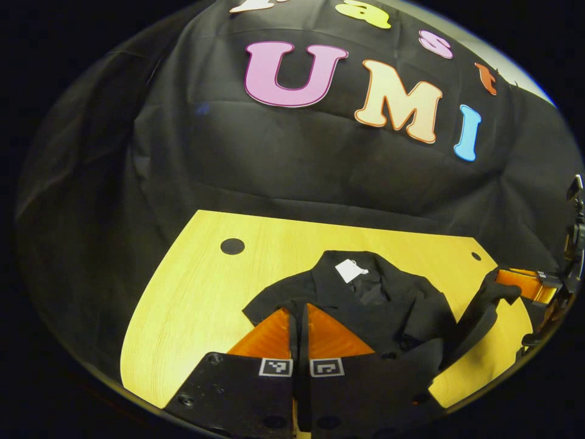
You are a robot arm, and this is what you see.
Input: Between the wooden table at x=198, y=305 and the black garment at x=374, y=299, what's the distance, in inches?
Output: Estimated: 11.7 in.
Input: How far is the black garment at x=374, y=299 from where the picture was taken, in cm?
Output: About 29.4 cm.
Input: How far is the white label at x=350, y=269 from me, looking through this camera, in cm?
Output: 35.7 cm or so.
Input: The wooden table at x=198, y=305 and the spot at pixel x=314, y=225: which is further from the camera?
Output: Farther: the spot at pixel x=314, y=225
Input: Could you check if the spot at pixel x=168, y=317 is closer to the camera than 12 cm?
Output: no
